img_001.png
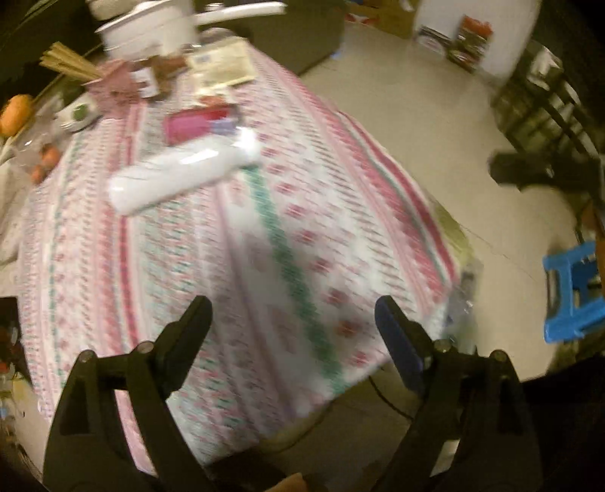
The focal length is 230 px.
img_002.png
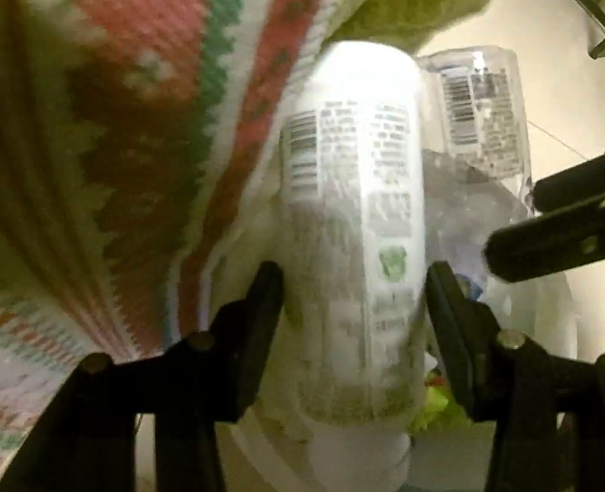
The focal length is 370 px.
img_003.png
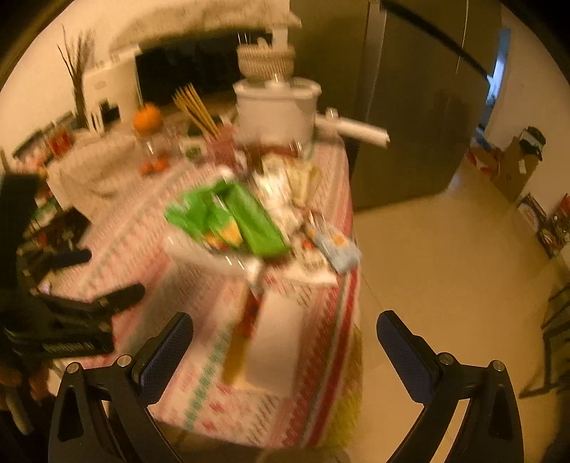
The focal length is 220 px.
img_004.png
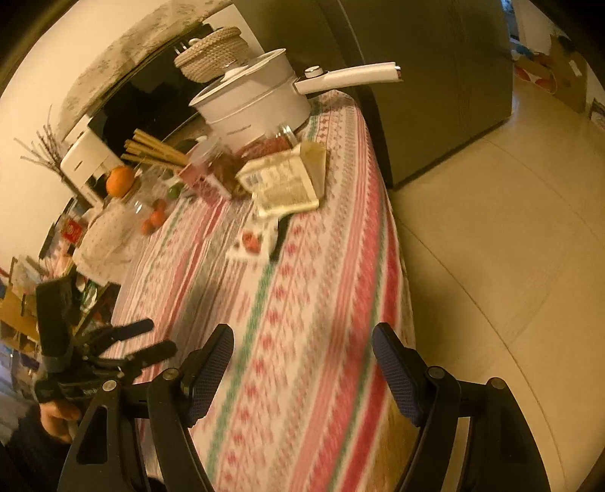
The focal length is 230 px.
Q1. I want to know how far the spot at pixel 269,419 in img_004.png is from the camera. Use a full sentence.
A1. Along the camera's viewing axis, the spot at pixel 269,419 in img_004.png is 193 mm out.

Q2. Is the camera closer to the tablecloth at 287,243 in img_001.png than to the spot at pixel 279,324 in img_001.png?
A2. No.

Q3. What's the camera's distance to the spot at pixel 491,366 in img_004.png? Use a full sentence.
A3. Looking through the camera, the spot at pixel 491,366 in img_004.png is about 351 mm away.

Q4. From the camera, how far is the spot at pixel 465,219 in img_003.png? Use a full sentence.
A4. The spot at pixel 465,219 in img_003.png appears at a camera distance of 961 mm.

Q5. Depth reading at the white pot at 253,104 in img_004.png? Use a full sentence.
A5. Measured from the camera, the white pot at 253,104 in img_004.png is 350 mm away.

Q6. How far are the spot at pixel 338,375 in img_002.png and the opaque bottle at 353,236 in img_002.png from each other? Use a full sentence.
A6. The real-world distance between the spot at pixel 338,375 in img_002.png and the opaque bottle at 353,236 in img_002.png is approximately 43 mm.

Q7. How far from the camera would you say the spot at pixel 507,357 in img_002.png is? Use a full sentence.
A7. The z-distance from the camera to the spot at pixel 507,357 in img_002.png is 73 mm.

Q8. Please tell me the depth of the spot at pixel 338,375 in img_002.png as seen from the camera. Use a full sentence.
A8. The distance between the lens and the spot at pixel 338,375 in img_002.png is 105 mm.

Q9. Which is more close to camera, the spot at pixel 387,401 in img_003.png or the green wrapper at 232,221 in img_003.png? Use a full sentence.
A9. Between the spot at pixel 387,401 in img_003.png and the green wrapper at 232,221 in img_003.png, the one that comes first in depth is the green wrapper at 232,221 in img_003.png.

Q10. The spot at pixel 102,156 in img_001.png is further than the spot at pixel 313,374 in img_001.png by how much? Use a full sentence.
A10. With the spot at pixel 313,374 in img_001.png set to zero depth, the spot at pixel 102,156 in img_001.png sits at 102 mm.

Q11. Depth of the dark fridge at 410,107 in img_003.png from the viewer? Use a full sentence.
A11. Along the camera's viewing axis, the dark fridge at 410,107 in img_003.png is 501 mm out.

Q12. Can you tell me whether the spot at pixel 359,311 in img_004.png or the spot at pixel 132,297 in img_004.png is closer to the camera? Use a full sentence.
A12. Of the two, the spot at pixel 359,311 in img_004.png and the spot at pixel 132,297 in img_004.png, the one nearest the camera is the spot at pixel 359,311 in img_004.png.

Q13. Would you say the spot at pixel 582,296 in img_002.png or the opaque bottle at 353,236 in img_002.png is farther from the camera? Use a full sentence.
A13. In terms of distance to the camera, between the spot at pixel 582,296 in img_002.png and the opaque bottle at 353,236 in img_002.png the larger belongs to the spot at pixel 582,296 in img_002.png.

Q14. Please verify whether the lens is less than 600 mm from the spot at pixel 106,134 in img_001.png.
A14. Yes.

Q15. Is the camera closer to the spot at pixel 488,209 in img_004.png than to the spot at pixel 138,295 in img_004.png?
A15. No.

